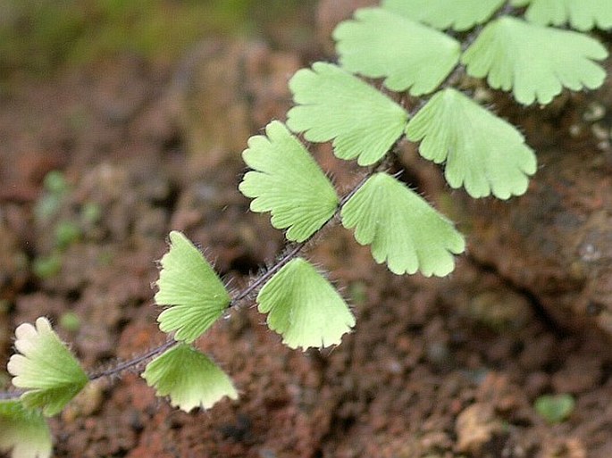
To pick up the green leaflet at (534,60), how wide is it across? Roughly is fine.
8 mm.

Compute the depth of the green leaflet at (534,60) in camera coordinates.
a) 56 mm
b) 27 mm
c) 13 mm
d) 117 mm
d

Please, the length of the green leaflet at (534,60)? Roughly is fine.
14 mm.

